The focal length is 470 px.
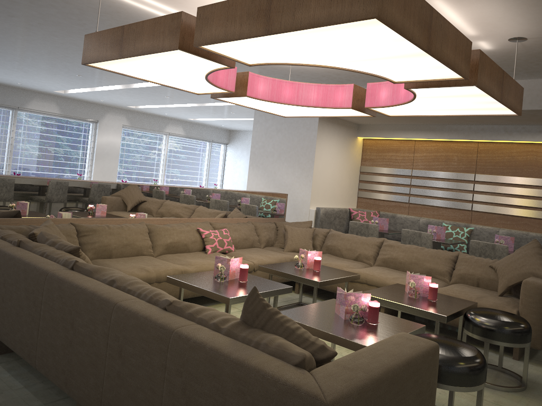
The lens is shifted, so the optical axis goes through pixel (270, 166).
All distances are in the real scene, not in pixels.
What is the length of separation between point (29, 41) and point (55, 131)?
5.35 metres

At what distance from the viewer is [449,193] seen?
6592 millimetres

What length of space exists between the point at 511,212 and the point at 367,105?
3.19 meters

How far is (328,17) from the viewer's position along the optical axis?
205cm

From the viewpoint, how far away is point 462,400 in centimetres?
278

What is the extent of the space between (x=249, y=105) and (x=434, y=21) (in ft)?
8.60

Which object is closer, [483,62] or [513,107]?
[483,62]

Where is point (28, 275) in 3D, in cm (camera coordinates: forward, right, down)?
(245, -127, 57)

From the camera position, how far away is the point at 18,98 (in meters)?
9.64

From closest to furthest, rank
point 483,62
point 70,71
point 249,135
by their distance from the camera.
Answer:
point 483,62 < point 70,71 < point 249,135

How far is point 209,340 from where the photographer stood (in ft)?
5.26

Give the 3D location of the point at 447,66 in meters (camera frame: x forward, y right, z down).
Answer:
(2.53, 0.95, -0.54)

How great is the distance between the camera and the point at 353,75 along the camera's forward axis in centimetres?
552

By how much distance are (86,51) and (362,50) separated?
211cm

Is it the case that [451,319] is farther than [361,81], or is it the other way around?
[361,81]

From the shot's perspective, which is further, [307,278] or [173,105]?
[173,105]

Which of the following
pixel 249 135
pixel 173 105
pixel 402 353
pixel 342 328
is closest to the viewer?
pixel 402 353

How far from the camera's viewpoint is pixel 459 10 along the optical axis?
3.27 m

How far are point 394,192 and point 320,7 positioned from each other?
543 cm

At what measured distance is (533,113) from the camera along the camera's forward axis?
505 centimetres

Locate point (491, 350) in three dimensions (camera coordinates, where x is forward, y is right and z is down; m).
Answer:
(3.76, 1.78, 1.48)

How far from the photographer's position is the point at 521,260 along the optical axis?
3.89m

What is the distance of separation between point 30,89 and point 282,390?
987cm
